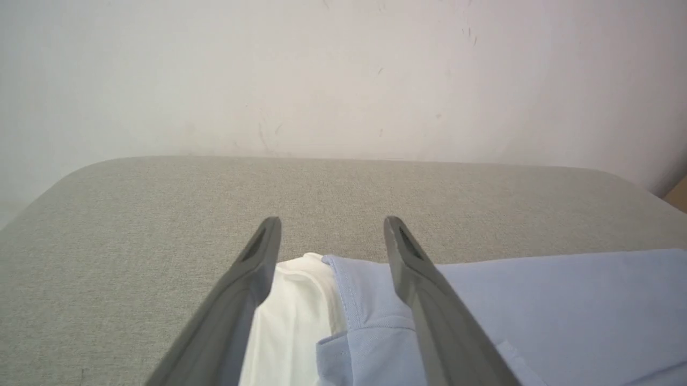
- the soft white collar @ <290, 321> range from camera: 21.1 centimeters
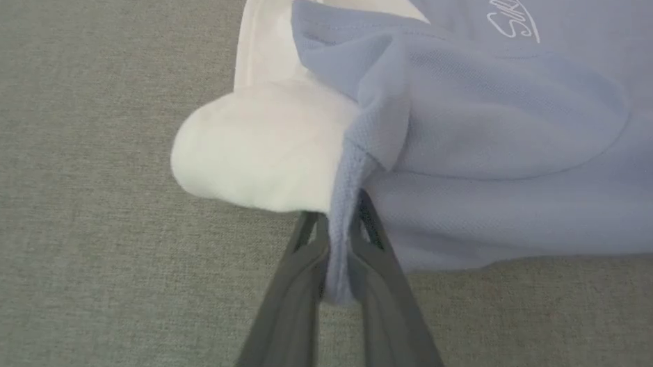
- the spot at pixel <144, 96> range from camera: 19.5 centimeters
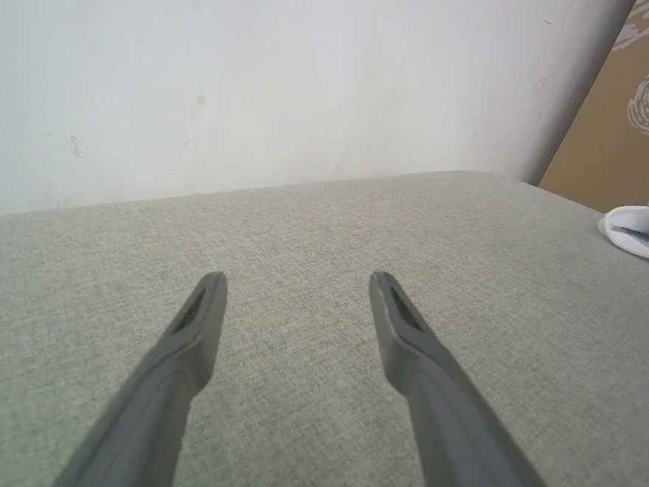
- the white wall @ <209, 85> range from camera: 37.7 centimeters
